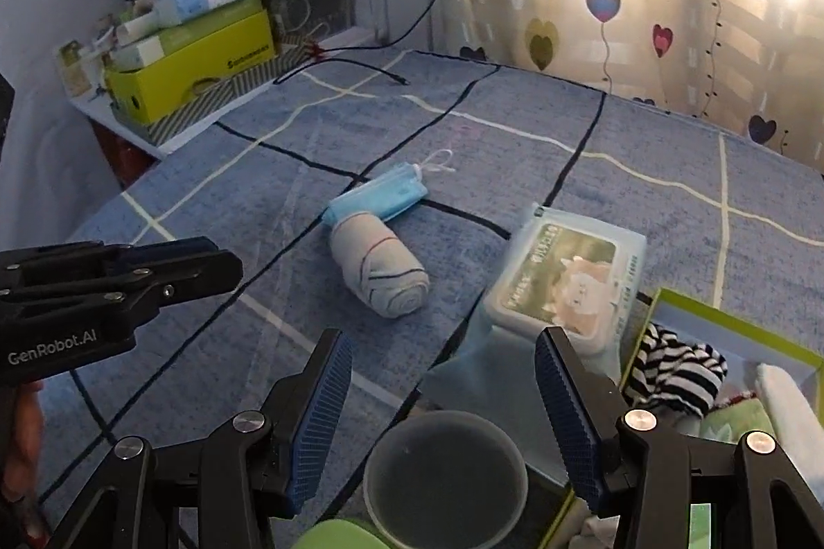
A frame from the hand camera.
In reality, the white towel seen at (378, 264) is 0.046 m wide.
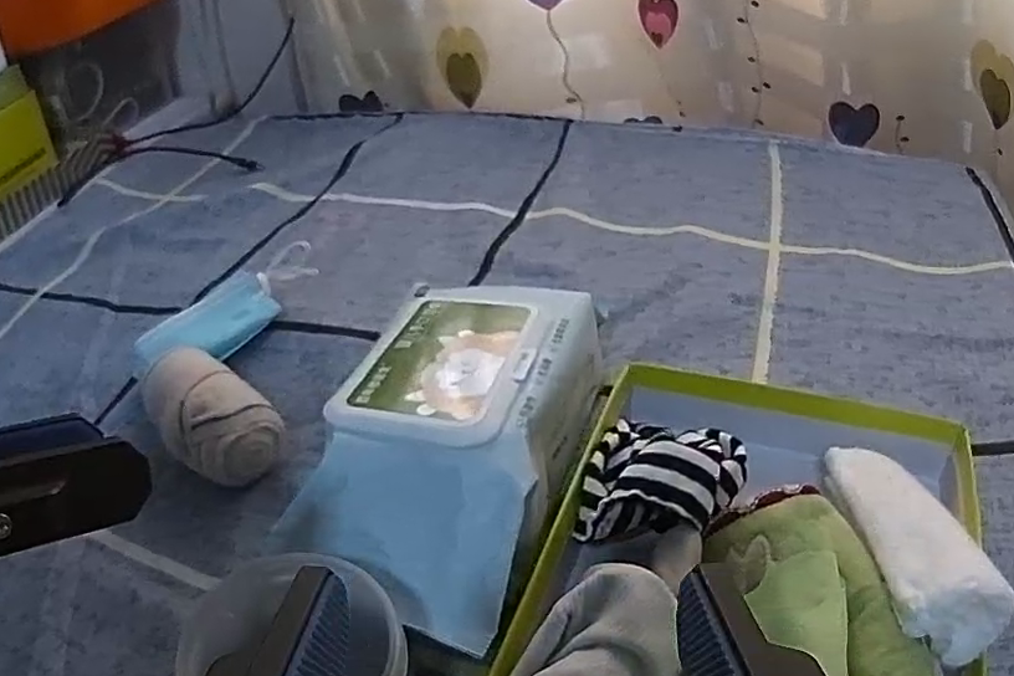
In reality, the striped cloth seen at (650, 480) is 0.034 m wide.
